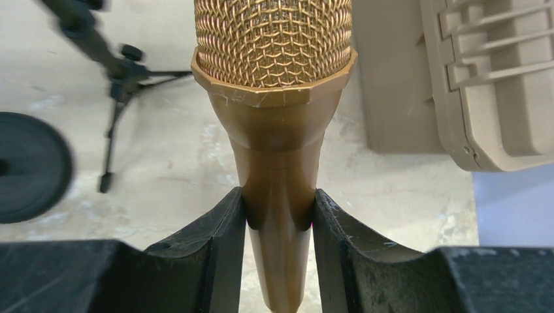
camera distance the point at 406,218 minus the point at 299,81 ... 32.3cm
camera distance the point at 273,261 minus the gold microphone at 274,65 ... 7.7cm
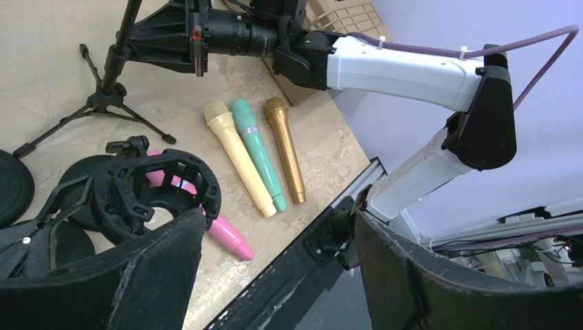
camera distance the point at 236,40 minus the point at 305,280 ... -18.0cm
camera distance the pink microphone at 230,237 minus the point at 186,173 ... 18.6cm
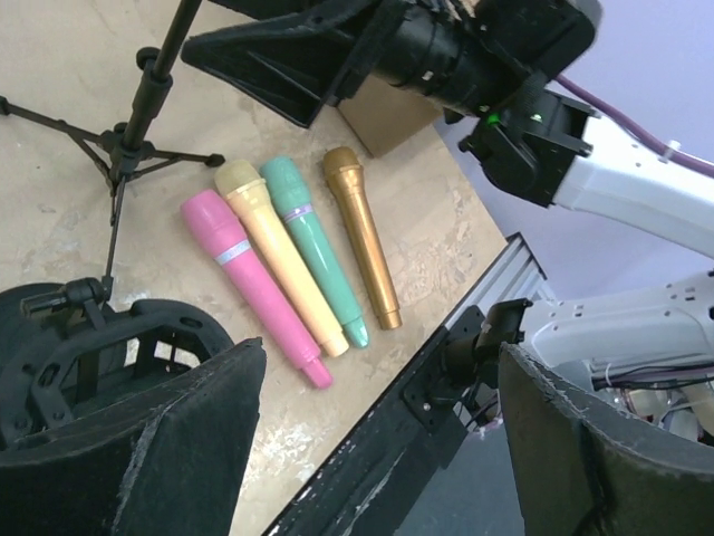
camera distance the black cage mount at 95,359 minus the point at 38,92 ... -22.6cm
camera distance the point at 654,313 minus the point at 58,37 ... -7.9cm
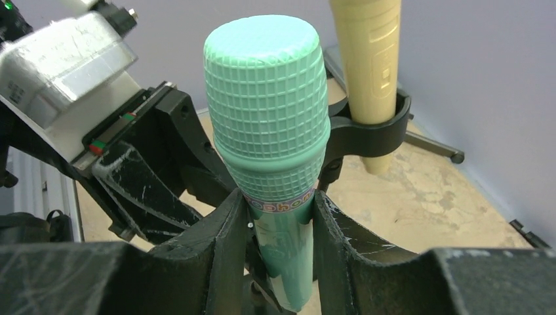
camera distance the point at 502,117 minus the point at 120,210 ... 35.4cm
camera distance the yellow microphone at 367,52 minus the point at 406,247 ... -34.4cm
